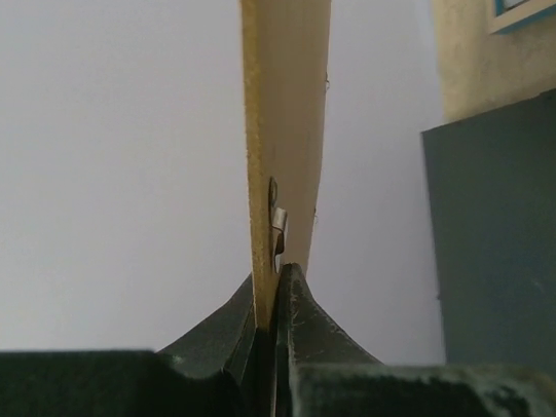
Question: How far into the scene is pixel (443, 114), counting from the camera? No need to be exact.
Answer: That's 65 centimetres.

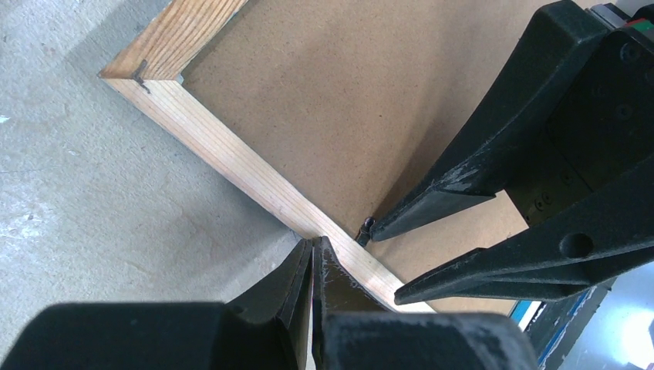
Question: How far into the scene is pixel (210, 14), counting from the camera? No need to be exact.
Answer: That's 11 centimetres.

